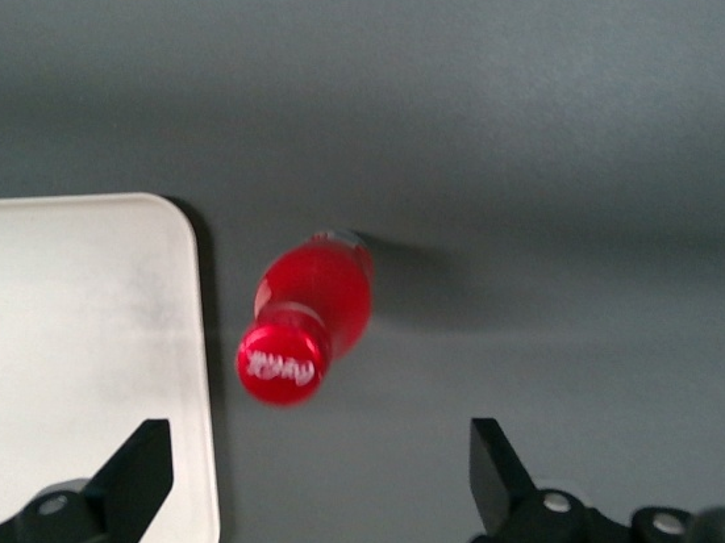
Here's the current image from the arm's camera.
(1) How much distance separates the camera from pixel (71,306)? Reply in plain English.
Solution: The depth is 32.6 centimeters.
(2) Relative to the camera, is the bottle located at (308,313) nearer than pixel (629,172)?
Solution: Yes
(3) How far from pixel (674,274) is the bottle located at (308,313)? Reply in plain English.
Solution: Estimated: 27.6 centimeters.
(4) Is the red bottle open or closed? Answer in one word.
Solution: Closed
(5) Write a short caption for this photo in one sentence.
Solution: A red bottle next to a white tray on a grey surface, with black gripper fingers at the bottom of the view.
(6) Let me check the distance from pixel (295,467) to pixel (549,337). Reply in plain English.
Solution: 18.8 centimeters
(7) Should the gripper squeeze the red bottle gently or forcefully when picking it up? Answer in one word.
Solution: Gently
